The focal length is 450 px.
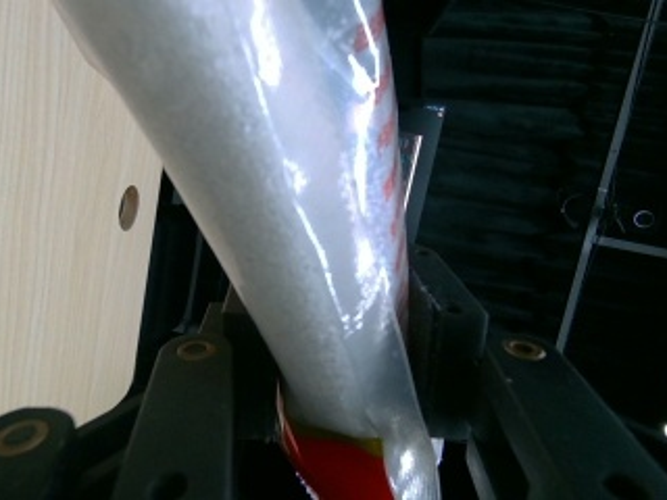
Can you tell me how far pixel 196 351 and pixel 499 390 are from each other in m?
0.046

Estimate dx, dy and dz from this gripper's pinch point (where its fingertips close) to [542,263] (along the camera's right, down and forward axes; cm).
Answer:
(90.6, 5.2, 193.8)

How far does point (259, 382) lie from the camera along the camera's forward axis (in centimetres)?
7.9

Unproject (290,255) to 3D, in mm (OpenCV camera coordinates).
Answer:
(-6, 1, 64)

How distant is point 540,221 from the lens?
2.022 meters

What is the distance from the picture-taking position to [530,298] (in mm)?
2078

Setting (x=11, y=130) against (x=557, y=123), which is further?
(x=557, y=123)

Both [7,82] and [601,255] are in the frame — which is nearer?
[7,82]

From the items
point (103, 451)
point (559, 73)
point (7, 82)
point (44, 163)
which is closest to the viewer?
point (103, 451)

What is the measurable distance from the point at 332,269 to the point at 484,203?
2.054 meters

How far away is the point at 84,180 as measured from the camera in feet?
1.201

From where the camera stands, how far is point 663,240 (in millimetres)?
2018

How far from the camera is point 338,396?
0.074 metres

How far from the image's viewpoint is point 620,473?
52 millimetres

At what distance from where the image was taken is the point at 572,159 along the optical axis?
6.494 feet

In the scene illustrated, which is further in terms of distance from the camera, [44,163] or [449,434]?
[44,163]

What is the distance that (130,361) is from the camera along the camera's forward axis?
0.555 metres

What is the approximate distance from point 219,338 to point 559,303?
225.7 cm

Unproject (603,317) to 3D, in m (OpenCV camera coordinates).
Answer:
(1.185, 0.299, 2.099)

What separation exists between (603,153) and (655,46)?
444 millimetres

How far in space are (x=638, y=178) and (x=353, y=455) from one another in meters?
2.307

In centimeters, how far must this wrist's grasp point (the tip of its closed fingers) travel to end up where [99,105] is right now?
34.7

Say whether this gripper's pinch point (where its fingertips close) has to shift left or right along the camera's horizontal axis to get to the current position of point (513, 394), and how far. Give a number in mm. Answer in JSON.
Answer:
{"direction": "right", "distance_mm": 25}

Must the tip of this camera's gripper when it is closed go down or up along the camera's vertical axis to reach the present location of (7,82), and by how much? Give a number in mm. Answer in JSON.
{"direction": "up", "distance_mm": 108}

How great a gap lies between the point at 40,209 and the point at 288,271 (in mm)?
324

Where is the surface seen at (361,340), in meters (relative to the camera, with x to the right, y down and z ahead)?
(0.004, 0.014, 0.073)

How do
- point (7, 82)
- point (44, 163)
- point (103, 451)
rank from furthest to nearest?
point (44, 163) > point (7, 82) > point (103, 451)
